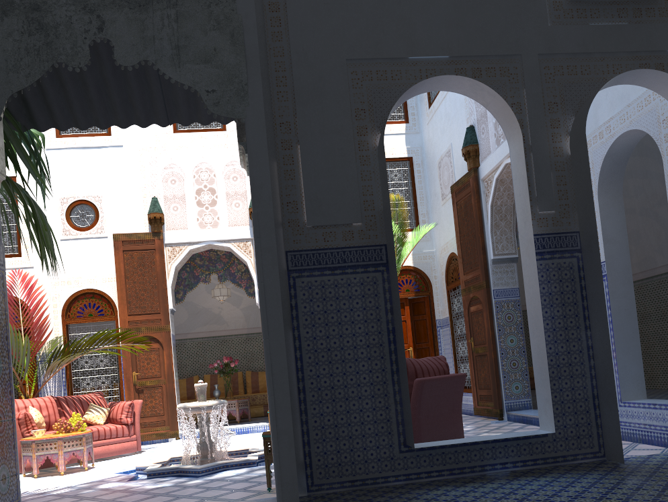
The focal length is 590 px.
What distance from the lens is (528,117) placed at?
300cm

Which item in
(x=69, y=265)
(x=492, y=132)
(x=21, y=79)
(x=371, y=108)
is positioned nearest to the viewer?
(x=21, y=79)

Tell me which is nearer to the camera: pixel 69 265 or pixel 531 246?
pixel 531 246

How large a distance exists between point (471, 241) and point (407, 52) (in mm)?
3396

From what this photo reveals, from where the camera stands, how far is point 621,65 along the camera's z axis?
3.13 m

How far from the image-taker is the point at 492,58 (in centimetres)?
305

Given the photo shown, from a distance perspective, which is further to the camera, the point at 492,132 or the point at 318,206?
the point at 492,132

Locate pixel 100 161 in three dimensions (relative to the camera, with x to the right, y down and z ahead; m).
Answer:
(-2.84, -1.07, 7.43)

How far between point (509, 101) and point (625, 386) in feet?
6.76

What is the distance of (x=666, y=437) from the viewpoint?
3307 millimetres

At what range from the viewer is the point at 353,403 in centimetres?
261

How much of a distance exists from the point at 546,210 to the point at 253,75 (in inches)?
58.9

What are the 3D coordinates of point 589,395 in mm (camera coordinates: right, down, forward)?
(1225, 685, 2742)

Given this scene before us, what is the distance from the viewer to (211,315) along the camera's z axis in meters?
9.43

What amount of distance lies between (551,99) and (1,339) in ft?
9.03

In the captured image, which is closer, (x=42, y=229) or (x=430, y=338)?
(x=42, y=229)

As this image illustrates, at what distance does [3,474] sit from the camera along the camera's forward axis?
2249 mm

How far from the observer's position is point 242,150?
2568mm

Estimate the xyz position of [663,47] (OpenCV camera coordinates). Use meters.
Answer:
(1.66, -1.01, 3.17)

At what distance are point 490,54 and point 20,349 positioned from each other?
202 inches

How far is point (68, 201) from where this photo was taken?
23.9 feet

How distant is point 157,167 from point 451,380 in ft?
17.2

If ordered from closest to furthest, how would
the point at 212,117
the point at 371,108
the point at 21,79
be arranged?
the point at 21,79, the point at 371,108, the point at 212,117
